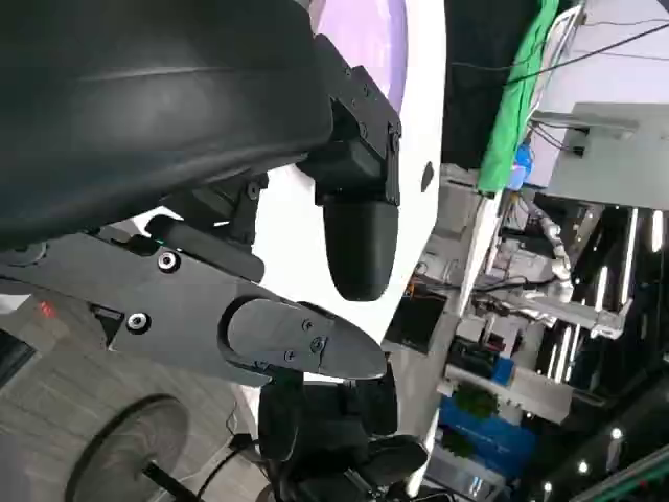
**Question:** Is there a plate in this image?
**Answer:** yes

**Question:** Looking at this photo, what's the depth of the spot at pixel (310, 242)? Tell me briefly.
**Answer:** About 39.8 centimeters from the camera.

